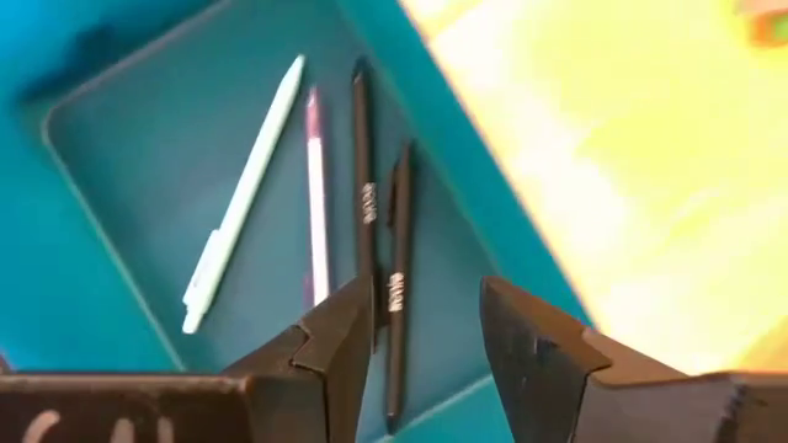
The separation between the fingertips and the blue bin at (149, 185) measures 0.172 m.
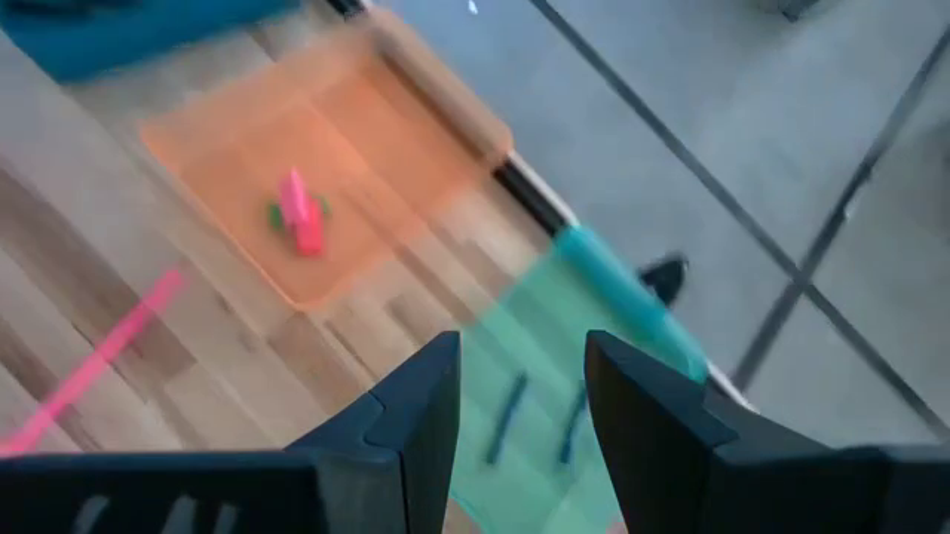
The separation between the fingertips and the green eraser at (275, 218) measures 0.374 m.
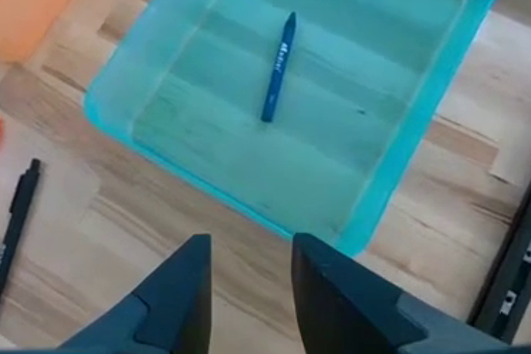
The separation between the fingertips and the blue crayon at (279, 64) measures 0.257 m.
